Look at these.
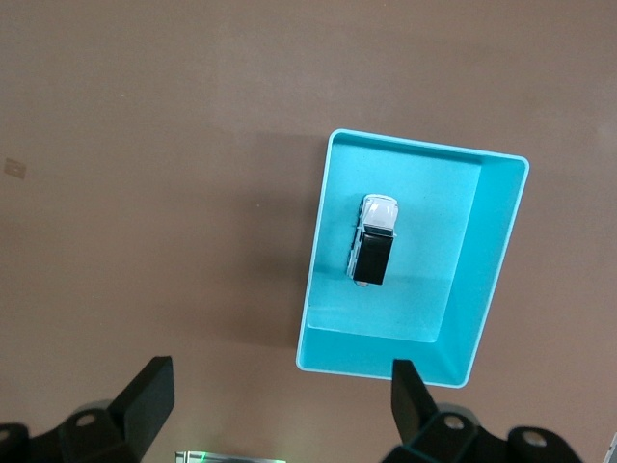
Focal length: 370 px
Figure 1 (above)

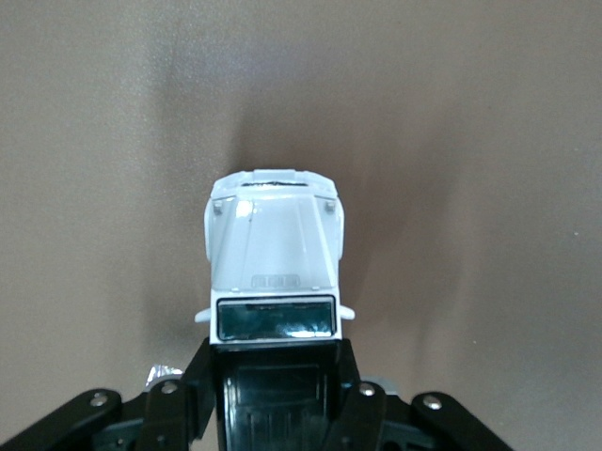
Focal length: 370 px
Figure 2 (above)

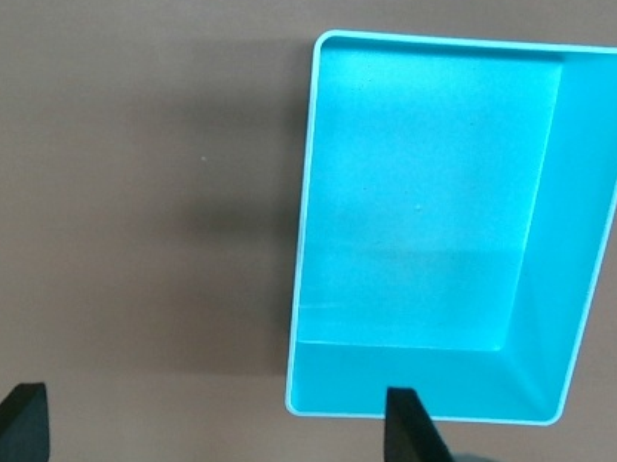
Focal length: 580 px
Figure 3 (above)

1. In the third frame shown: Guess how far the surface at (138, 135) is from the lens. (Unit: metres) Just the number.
0.503
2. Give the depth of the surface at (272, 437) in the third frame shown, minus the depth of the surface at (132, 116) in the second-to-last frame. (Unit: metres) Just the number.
0.493
